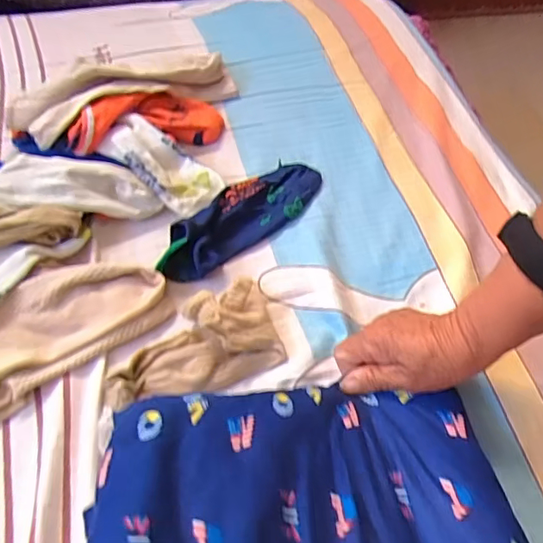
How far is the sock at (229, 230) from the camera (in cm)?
48.3
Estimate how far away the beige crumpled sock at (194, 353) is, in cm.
39.9
